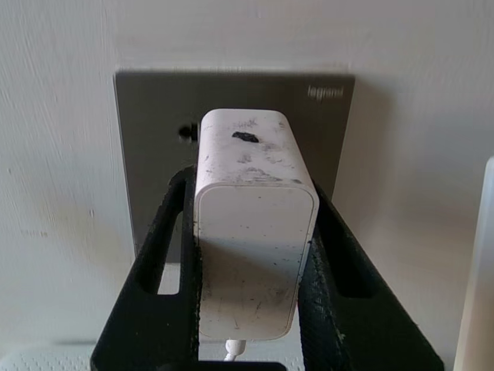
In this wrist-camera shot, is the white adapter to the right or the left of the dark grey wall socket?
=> right
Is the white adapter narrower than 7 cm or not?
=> yes
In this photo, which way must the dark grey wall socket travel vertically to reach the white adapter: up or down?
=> down
